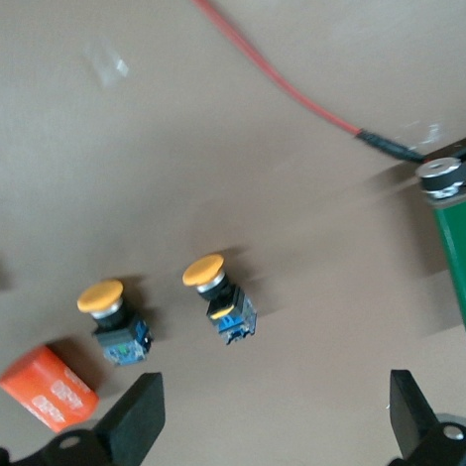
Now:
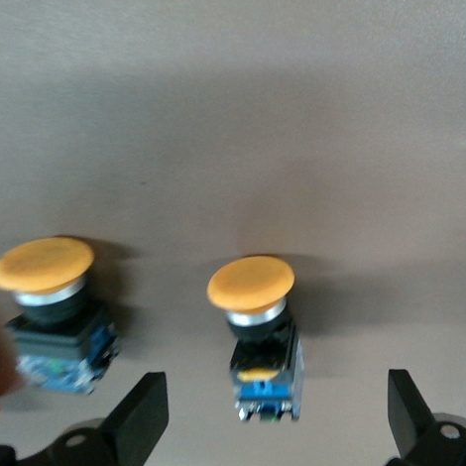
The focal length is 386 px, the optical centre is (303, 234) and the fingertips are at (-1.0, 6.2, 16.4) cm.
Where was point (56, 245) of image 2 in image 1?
[102, 285]
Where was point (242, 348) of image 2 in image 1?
[210, 304]
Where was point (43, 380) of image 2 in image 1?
[119, 359]
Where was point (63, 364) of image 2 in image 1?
[126, 345]
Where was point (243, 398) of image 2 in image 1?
[221, 331]
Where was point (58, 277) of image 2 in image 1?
[109, 297]
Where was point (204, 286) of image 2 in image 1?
[184, 282]
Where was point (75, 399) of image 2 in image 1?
[139, 365]
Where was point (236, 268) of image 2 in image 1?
[194, 265]
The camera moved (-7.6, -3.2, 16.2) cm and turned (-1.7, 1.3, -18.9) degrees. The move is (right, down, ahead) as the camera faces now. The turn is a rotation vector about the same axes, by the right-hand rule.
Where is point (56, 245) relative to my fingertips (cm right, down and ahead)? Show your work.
Match in image 1: (102, 285)
Lens distortion: small
Without the rotation = (102, 285) rotated by (1.7, -1.3, 18.9) degrees = (87, 204)
Parallax in y = 204 − 245 = -41 px
Pixels from centre = 204 − 234 = -30 px
Depth = (focal length × move down − pixels from centre × move ahead) / parallax = (386 × (-3.2) − (-30) × 16.2) / (-41) = (-1235.2 − (-486)) / (-41) = -749.2 / (-41) = 18.3 cm
Right of the camera ≈ -11.9 cm
Down from the camera ≈ 0.5 cm
From the fingertips = (right, down, depth) − fingertips = (-11.9, 0.5, 18.3) − (-1.0, 6.2, 16.4) = (-10.9, -5.7, 1.9) cm
If I closed now, would that point be between the fingertips? no
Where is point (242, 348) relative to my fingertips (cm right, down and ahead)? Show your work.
Match in image 1: (210, 304)
Lens distortion: small
Without the rotation = (210, 304) rotated by (1.7, -1.3, 18.9) degrees = (185, 257)
Parallax in y = 257 − 348 = -91 px
Pixels from centre = 257 − 234 = 23 px
Depth = (focal length × move down − pixels from centre × move ahead) / parallax = (386 × (-3.2) − 23 × 16.2) / (-91) = (-1235.2 − 372.6) / (-91) = -1607.8 / (-91) = 17.7 cm
Right of the camera = (x − centre x) × depth / focal length = (242 − 303) × 17.7 / 386 = -2.8 cm
Down from the camera = (y − centre y) × depth / focal length = (348 − 234) × 17.7 / 386 = 5.2 cm
From the fingertips = (right, down, depth) − fingertips = (-2.8, 5.2, 17.7) − (-1.0, 6.2, 16.4) = (-1.8, -1.0, 1.3) cm
If I closed now, would that point be between the fingertips? maybe
